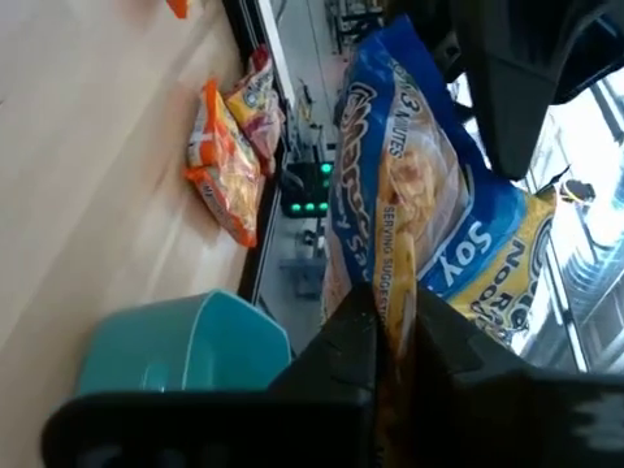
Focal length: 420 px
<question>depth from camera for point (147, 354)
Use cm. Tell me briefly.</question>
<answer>From the lens, point (147, 354) is about 25.3 centimetres away.</answer>
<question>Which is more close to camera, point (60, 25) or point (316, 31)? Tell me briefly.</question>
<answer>Between point (316, 31) and point (60, 25), the nearer to the camera turns out to be point (60, 25).</answer>
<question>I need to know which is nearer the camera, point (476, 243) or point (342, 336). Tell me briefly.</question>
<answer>Of the two, point (476, 243) and point (342, 336), the one nearest the camera is point (342, 336).</answer>
